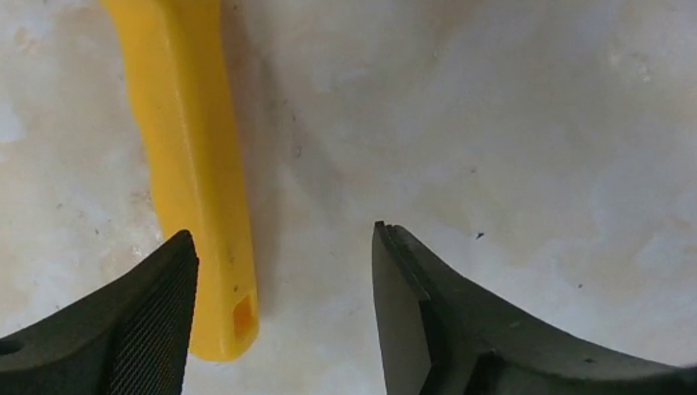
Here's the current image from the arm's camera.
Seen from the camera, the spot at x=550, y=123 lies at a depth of 7.1 inches.
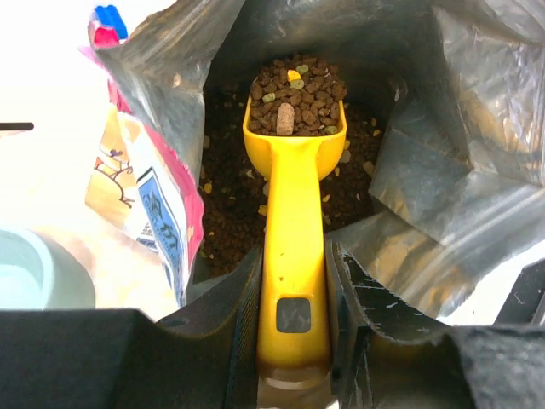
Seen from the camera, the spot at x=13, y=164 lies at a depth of 16.7 inches.
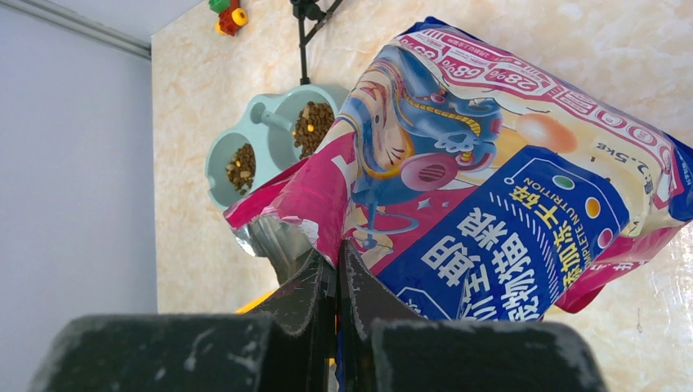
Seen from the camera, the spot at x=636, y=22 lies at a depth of 13.4 inches.
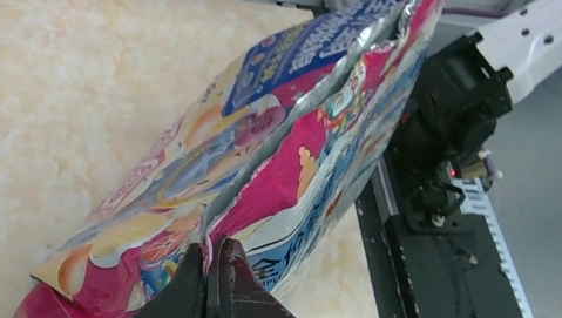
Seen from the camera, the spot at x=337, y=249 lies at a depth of 20.1 inches.
